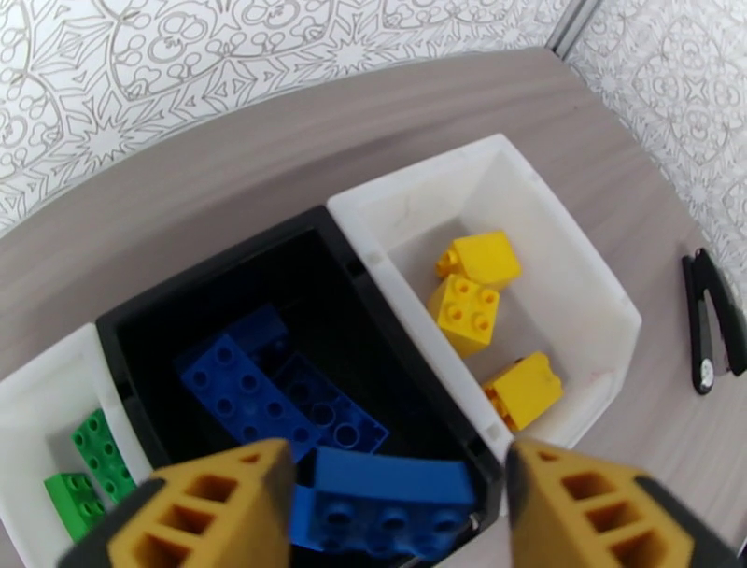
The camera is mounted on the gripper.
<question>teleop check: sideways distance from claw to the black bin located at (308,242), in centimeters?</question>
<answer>3.9 cm to the left, roughly.</answer>
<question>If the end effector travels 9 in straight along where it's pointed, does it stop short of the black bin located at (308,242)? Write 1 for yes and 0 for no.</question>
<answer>0</answer>
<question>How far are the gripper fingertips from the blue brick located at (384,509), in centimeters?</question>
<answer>I estimate 1.3 cm.</answer>
